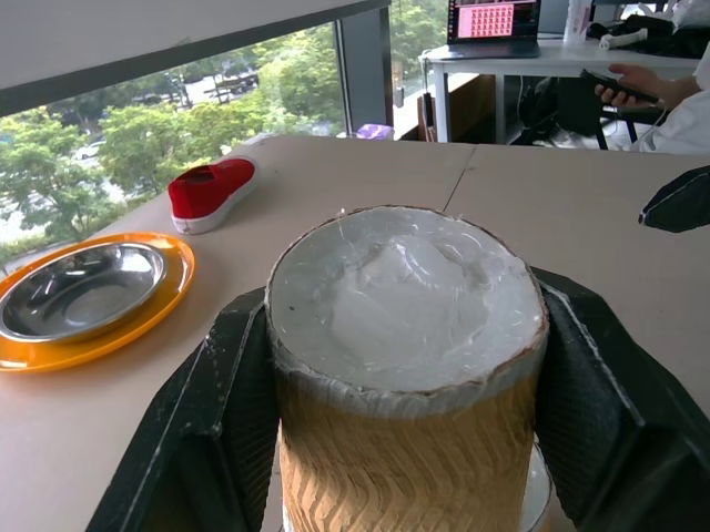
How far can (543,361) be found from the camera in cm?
7.4

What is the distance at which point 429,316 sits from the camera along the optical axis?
7.8 centimetres

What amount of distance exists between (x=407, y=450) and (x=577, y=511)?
0.026 metres

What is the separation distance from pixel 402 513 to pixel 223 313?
4.8cm

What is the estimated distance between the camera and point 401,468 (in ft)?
0.234

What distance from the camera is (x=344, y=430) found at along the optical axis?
0.231 feet

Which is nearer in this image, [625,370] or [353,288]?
[625,370]

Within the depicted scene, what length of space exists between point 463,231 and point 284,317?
0.141 feet

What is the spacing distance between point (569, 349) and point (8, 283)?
20.24 inches

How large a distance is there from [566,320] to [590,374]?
0.036 feet

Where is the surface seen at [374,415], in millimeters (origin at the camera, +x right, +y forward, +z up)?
(3, 67, -23)

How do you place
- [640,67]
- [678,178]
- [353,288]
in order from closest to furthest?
[353,288], [678,178], [640,67]

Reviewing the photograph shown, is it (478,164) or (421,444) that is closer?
(421,444)

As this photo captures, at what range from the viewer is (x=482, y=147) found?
66.6 cm

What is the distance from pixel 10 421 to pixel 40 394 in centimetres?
2.5

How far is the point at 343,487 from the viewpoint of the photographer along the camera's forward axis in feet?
0.250

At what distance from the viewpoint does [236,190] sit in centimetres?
57.8

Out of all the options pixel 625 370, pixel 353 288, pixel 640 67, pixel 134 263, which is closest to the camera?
pixel 625 370

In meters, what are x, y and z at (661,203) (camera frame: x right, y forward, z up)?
(0.136, 0.193, 0.029)

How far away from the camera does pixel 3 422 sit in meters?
0.311

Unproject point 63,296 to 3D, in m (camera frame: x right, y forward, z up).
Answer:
(-0.282, 0.416, -0.028)

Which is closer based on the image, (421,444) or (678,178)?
(421,444)

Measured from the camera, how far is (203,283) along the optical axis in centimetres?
43.3
